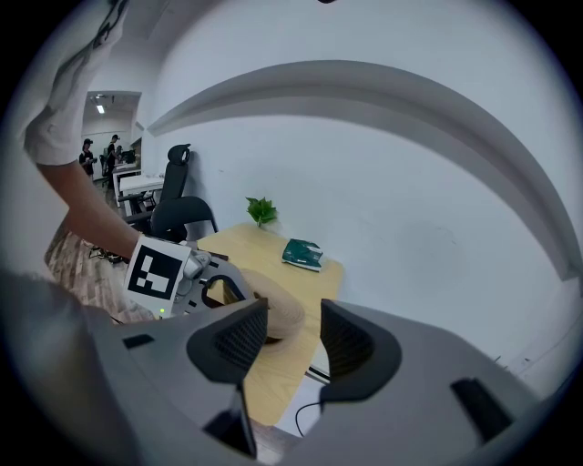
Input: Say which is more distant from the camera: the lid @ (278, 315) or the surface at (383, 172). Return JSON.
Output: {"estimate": "surface at (383, 172)"}
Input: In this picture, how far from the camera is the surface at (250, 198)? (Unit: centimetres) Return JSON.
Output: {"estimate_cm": 75.3}
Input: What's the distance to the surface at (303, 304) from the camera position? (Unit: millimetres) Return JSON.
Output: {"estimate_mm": 409}
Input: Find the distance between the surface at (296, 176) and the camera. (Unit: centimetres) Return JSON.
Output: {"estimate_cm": 61.2}
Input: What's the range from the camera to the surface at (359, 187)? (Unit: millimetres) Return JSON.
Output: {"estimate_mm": 504}
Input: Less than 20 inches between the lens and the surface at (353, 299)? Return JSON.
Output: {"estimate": false}
